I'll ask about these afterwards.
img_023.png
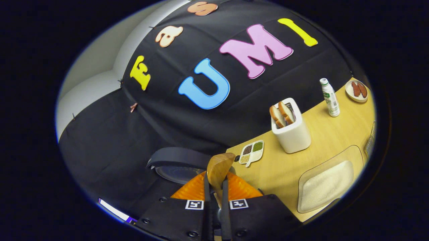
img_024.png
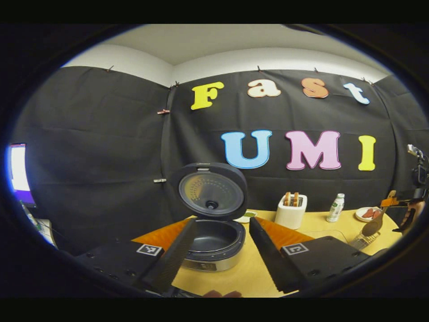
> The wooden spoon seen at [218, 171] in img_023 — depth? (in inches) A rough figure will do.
approx. 4 in
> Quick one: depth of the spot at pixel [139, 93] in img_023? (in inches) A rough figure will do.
approx. 31 in
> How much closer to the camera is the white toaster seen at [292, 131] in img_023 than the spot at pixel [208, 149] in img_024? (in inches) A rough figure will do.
27 in
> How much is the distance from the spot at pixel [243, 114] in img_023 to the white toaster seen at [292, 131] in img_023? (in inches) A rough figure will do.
approx. 15 in
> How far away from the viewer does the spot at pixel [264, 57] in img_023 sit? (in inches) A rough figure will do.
approx. 17 in
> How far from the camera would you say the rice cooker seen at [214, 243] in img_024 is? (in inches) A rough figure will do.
approx. 17 in
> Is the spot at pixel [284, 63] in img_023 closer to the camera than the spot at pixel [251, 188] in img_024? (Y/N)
Y
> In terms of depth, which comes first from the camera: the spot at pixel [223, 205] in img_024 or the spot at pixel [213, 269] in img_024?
the spot at pixel [213, 269] in img_024
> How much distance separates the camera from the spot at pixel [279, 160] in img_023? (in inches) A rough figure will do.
approx. 15 in
